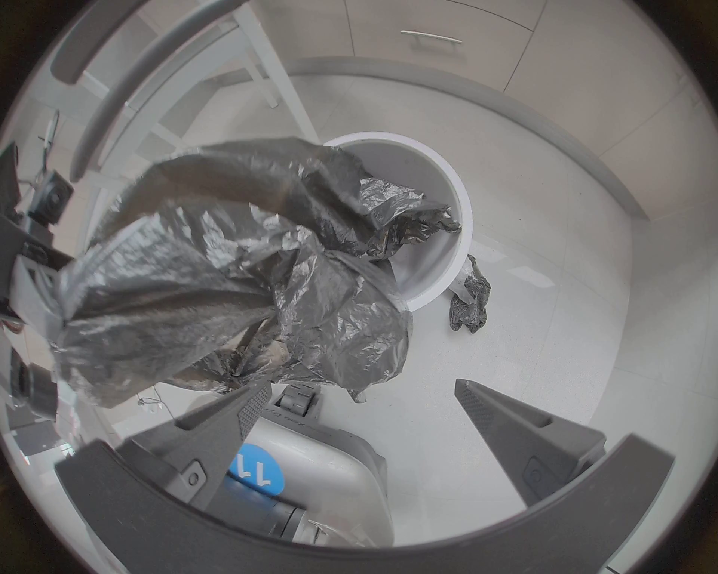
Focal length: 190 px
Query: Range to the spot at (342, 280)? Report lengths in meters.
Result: Estimated at 0.099 m.
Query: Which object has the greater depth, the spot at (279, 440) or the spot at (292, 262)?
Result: The spot at (279, 440) is farther.
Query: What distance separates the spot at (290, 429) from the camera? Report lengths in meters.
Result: 0.243 m.
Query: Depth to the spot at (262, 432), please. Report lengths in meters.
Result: Depth: 0.228 m.
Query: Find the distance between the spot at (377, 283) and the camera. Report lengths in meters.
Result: Depth: 0.119 m.
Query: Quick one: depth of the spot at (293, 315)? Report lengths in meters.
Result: Roughly 0.085 m from the viewpoint.
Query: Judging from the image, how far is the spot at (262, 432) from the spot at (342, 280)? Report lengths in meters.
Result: roughly 0.289 m
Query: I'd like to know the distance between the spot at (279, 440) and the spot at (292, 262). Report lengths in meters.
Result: Around 0.289 m, point to point.
